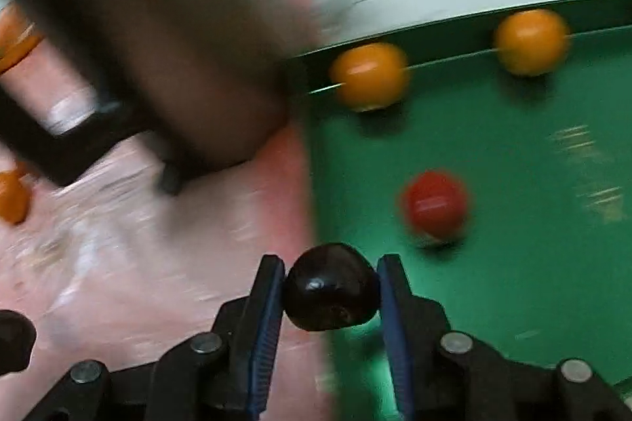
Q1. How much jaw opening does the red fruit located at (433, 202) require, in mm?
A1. 31 mm, roughly.

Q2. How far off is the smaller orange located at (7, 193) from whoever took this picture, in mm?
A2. 251 mm, roughly.

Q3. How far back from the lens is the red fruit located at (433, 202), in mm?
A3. Approximately 168 mm.

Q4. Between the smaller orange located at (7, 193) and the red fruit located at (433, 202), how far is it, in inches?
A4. Close to 12.5 in.

